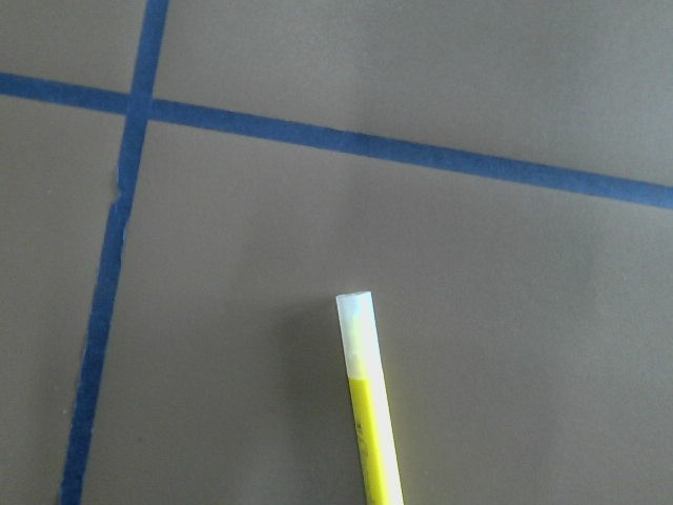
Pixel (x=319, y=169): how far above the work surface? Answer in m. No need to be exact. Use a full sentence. Relative to the work surface, the height of pixel (x=319, y=169) is 0.00m.
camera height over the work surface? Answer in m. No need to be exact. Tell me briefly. The camera is 0.22m above the work surface.
